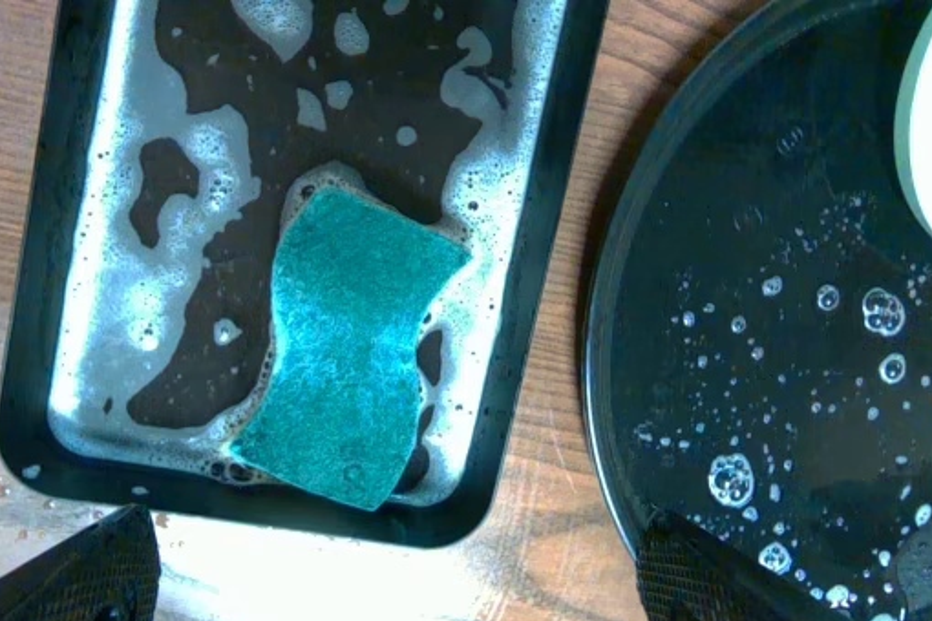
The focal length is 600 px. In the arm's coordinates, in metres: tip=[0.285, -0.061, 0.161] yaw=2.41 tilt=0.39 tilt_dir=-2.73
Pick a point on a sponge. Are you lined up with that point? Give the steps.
Sponge: at (351, 347)
Where the gripper would land: (338, 378)
Error right in the image ≈ 0.005 m
Error up in the image ≈ 0.012 m
Image right, in the arm's axes = (cos(yaw), sin(yaw)) = (cos(2.41), sin(2.41)) = (-0.744, 0.668)
Image up, in the arm's axes = (-sin(yaw), cos(yaw)) = (-0.668, -0.744)
Move = error right * image right + error up * image up = 0.005 * (-0.744, 0.668) + 0.012 * (-0.668, -0.744) = (-0.012, -0.006) m
New position = tip + move = (0.285, -0.061) + (-0.012, -0.006) = (0.273, -0.067) m
Length of the move = sqrt((-0.012)^2 + (-0.006)^2) = 0.013 m
Lined up (within 0.02 m)? 0.013 < 0.02, so yes
